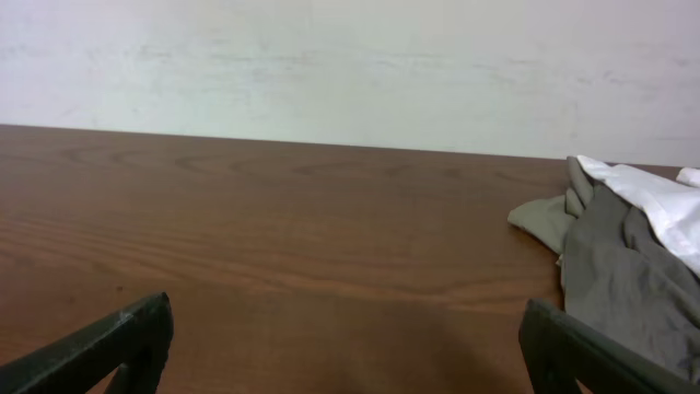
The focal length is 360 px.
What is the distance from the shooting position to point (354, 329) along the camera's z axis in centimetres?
29.1

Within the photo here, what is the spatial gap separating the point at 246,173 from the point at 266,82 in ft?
0.524

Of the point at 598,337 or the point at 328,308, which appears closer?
the point at 598,337

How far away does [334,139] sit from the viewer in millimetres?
608

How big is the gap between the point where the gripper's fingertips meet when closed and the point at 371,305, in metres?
0.229

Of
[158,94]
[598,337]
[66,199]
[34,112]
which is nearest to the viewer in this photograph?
[598,337]

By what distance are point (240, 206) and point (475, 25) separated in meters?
0.402

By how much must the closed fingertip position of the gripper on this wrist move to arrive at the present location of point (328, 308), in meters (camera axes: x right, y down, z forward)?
(-0.016, 0.064, 0.216)

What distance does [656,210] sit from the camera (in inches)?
13.21

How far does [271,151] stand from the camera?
1.934 feet

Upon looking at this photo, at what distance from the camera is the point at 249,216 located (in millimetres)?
428

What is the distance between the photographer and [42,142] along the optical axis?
604 mm

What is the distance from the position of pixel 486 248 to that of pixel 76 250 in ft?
1.427

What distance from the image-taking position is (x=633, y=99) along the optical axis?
51.0 cm

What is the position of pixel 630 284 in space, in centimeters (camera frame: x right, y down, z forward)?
(23.9, 7.5, 29.6)

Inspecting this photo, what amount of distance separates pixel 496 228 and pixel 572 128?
255mm

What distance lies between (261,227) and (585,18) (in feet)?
1.640

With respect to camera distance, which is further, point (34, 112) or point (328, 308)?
point (34, 112)

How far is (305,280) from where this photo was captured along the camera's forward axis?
0.338 metres

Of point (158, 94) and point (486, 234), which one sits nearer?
point (486, 234)

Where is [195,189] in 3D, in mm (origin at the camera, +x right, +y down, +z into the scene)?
(-205, -8, 479)

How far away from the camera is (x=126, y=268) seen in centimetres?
34.6

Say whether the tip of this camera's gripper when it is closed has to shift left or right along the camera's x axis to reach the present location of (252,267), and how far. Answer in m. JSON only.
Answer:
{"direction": "left", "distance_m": 0.094}

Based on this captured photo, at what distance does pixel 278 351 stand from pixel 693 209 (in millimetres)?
396

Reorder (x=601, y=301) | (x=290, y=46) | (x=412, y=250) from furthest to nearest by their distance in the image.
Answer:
(x=290, y=46), (x=412, y=250), (x=601, y=301)

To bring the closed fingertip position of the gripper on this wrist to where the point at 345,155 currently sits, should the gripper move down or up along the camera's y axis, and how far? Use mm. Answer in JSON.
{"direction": "up", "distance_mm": 100}

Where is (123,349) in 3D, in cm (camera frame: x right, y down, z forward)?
(-4.7, 3.2, 7.4)
